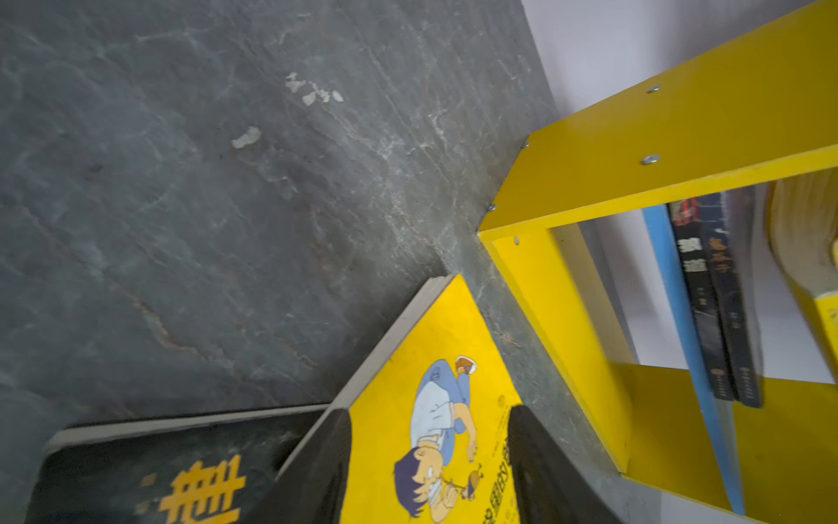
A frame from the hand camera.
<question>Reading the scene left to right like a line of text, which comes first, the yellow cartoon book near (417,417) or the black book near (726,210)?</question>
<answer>the yellow cartoon book</answer>
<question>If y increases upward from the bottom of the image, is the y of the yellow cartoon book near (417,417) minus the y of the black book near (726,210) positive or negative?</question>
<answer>negative</answer>
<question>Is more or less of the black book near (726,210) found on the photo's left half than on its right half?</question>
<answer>less</answer>
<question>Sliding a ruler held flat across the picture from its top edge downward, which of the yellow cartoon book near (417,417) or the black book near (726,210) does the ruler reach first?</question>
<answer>the black book</answer>
